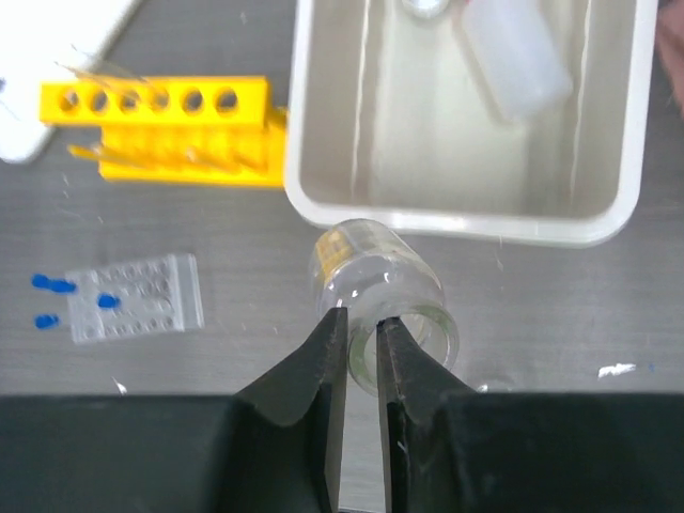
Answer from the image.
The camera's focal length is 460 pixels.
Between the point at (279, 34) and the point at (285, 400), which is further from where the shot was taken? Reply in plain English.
The point at (279, 34), it's more distant.
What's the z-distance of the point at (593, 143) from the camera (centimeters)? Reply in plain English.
Its depth is about 31.6 cm.
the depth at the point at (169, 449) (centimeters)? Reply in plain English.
Somewhere near 3.2 cm.
